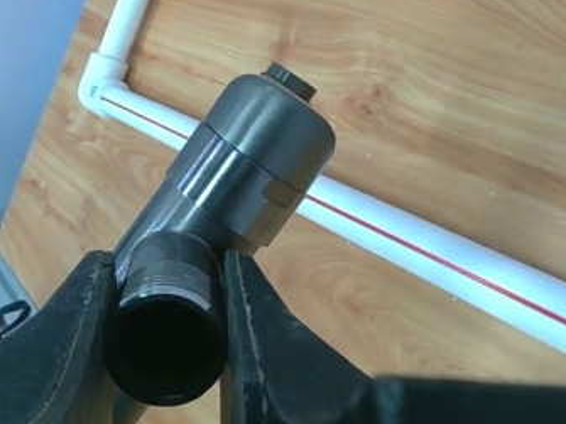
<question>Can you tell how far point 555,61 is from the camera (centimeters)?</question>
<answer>34.4</answer>
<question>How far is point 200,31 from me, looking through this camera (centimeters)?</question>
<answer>55.0</answer>
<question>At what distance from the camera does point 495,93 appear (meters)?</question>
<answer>0.361</answer>
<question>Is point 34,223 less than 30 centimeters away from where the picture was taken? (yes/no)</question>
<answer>no</answer>
